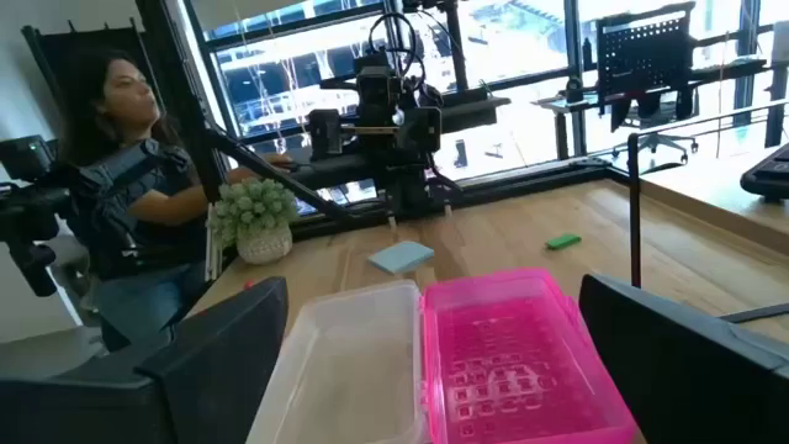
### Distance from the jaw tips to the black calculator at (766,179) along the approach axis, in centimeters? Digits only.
11.6

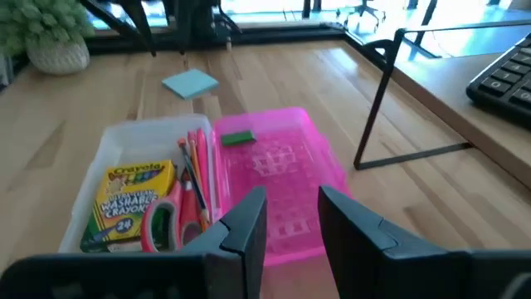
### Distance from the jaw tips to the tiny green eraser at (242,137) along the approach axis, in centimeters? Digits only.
27.0

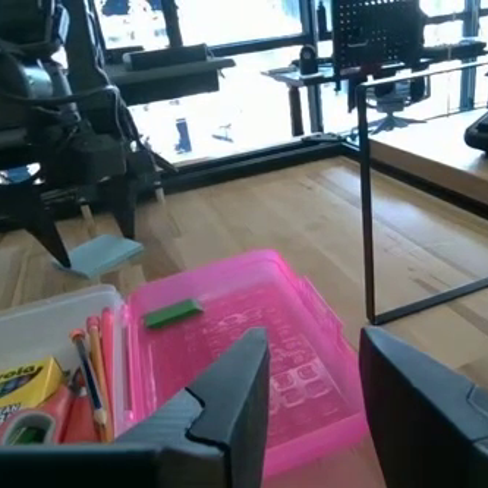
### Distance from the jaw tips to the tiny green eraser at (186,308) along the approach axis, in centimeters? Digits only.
27.2

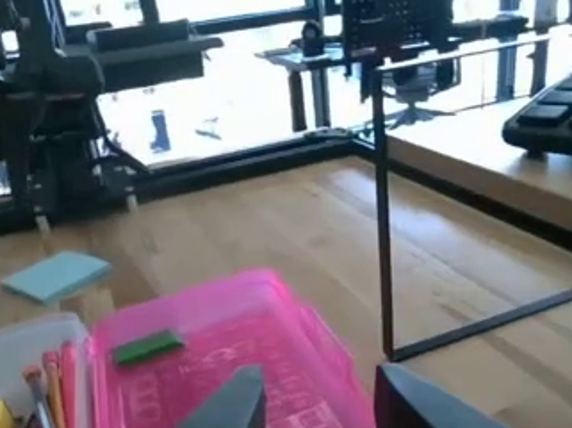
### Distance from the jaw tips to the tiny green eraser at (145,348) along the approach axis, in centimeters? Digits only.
26.5

